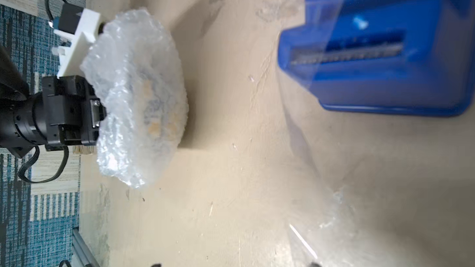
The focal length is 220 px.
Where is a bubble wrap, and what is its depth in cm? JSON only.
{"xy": [132, 65], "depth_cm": 14.9}
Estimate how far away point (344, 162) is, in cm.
12.7
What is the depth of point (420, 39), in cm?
5.2
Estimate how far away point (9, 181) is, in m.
0.601
